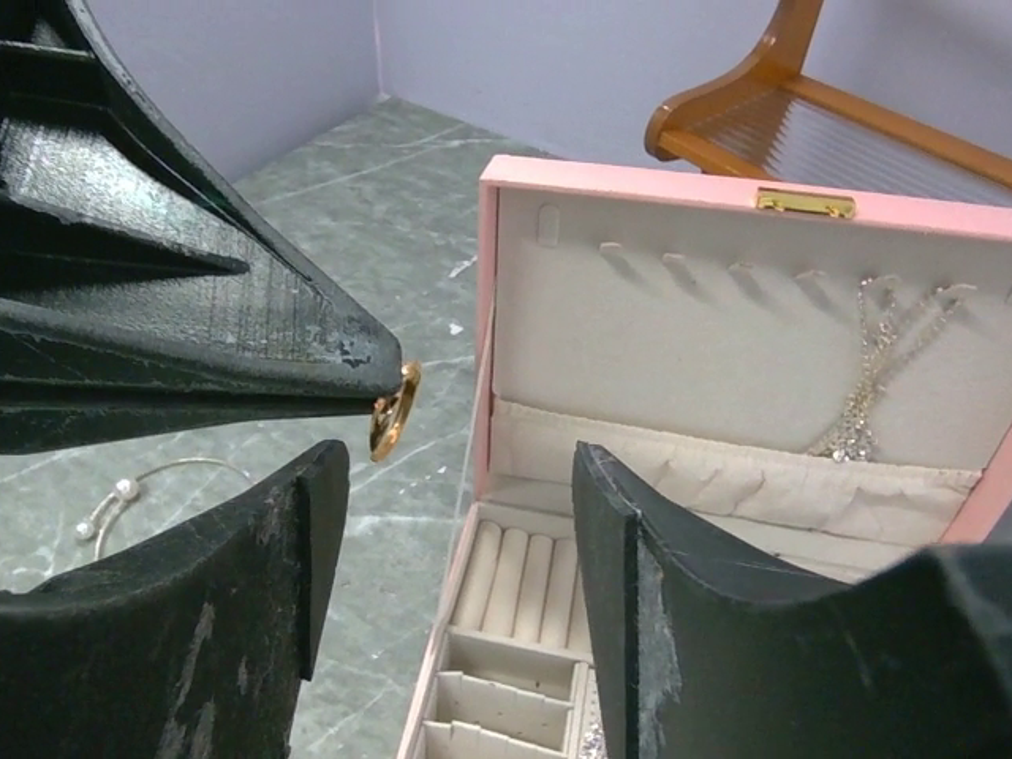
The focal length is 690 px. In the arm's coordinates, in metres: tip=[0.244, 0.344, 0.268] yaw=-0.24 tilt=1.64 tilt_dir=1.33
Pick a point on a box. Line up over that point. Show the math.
Box: at (688, 291)
Where the gripper would land: (481, 734)
Gap right in the picture: about 0.086 m
Gap up in the picture: about 0.129 m
Picture right, in the arm's axes = (cos(yaw), sin(yaw)) = (cos(-0.24), sin(-0.24)) = (0.971, -0.238)
Picture up, in the arm's axes = (-sin(yaw), cos(yaw)) = (0.238, 0.971)
Move = gap right * picture right + gap up * picture up = 0.086 * (0.971, -0.238) + 0.129 * (0.238, 0.971) = (0.114, 0.105) m
New position = tip + move = (0.244, 0.344) + (0.114, 0.105) = (0.358, 0.449) m
Distance to move = sqrt(0.114^2 + 0.105^2) = 0.155 m
Lined up already (within 0.02 m)? 0.155 >= 0.02, so no
